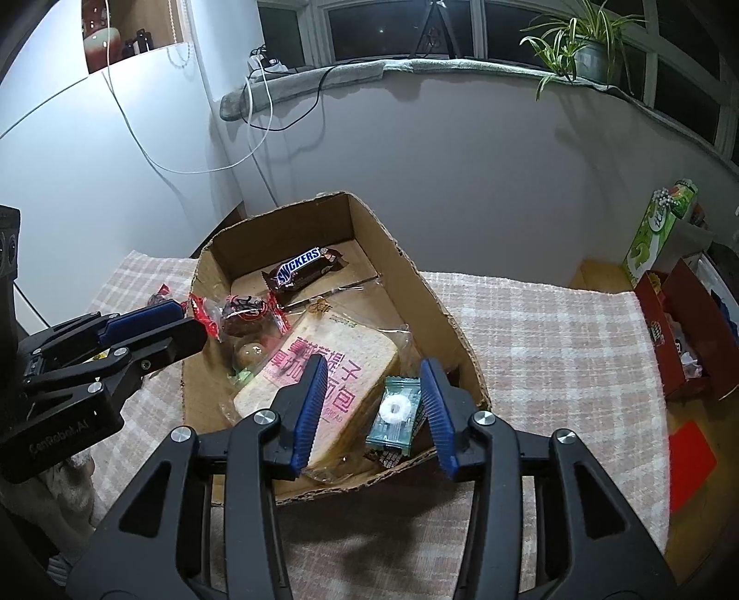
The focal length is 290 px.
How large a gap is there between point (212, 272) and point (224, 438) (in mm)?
232

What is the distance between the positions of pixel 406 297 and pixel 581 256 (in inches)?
25.89

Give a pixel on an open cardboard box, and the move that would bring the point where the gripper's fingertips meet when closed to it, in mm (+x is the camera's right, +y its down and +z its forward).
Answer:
[459, 339], offset (49, -9, 27)

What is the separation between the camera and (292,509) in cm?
14.4

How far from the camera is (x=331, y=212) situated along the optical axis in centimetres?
30.0

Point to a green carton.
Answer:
(656, 231)

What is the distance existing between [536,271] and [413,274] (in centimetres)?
63.8

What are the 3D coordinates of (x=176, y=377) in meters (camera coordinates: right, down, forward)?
(-0.194, 0.086, 0.226)

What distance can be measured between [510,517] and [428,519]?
13.4 centimetres

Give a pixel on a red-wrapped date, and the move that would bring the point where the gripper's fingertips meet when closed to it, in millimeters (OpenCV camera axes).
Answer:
(243, 314), offset (-106, -18, 87)

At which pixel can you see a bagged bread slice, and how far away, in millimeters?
(360, 355), 179 millimeters

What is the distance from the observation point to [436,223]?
66.3cm

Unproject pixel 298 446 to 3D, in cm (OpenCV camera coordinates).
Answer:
(-2.1, 4.4, 7.1)

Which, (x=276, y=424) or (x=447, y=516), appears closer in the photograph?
(x=276, y=424)

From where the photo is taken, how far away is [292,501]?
10.1cm

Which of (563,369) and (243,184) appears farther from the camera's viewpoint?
(243,184)

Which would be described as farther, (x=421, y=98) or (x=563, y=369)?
(x=421, y=98)

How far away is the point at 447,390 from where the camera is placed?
9.3 centimetres

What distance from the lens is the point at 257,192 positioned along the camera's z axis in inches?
28.65

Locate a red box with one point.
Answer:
[679, 333]

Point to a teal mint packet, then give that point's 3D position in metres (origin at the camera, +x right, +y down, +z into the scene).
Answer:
[397,413], at (0.015, 0.068, 0.148)

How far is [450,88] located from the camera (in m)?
0.428

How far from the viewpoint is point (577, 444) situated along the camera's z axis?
2.29 inches
